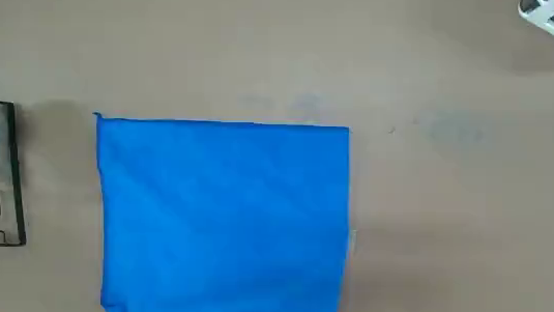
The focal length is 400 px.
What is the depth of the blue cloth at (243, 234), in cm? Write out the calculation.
Physical size ≈ 38.4 cm
Edges: (104, 228), (347, 240)
Size in pixels = √((347 - 104)² + (240 - 228)²) = 243 px
Distance from the camera = focal length × physical size / size in pixels = 400 × 38.4 / 243 = 63.2 cm
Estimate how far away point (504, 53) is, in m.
0.559
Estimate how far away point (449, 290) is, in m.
0.618
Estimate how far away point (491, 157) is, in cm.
58.2
